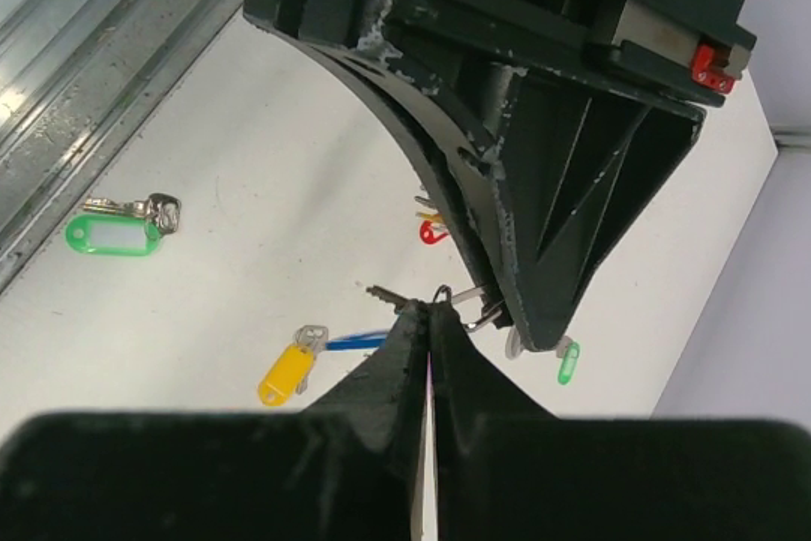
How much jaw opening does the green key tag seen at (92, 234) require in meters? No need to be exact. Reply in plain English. About 0.02 m across.
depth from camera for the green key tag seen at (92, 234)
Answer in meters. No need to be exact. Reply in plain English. The green key tag seen at (92, 234) sits about 0.33 m away.
